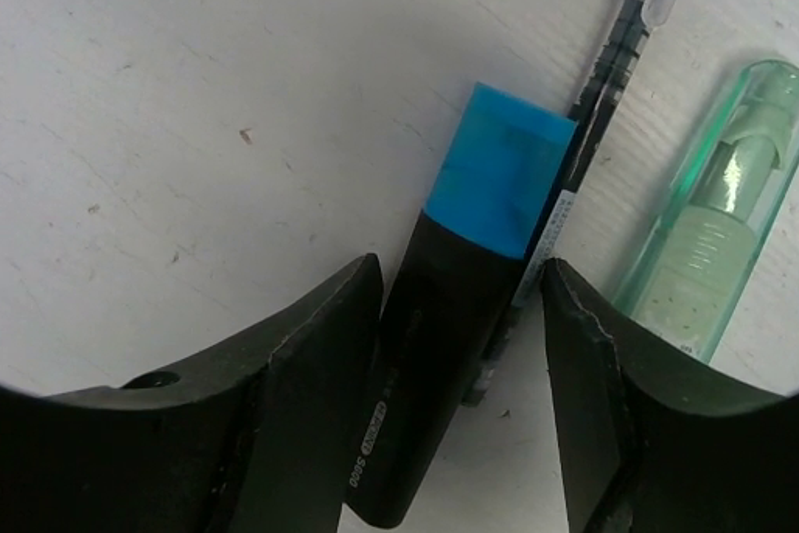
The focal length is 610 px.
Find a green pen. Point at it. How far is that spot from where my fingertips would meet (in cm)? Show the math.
Where the fingertips would meet: at (461, 274), depth ≈ 14.9 cm
Green pen: at (684, 282), depth ≈ 13.7 cm
Ahead = object depth - fingertip depth = 13.7 - 14.9 = -1.2 cm
Right of the fingertips ≈ 5.1 cm
Down from the fingertips ≈ 0.0 cm
Distance = √(ahead² + right² + down²) = √((-1.2)² + 5.1² + 0.0²) = 5.2 cm
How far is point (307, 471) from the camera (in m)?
0.091
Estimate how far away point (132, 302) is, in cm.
15.2
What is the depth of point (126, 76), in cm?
14.4
